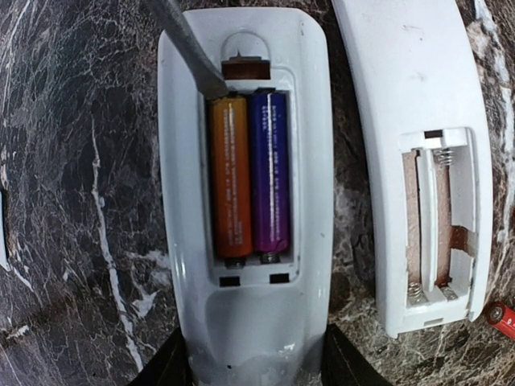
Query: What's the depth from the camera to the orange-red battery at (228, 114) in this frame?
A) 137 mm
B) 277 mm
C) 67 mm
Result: C
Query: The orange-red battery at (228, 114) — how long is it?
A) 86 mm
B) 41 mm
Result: B
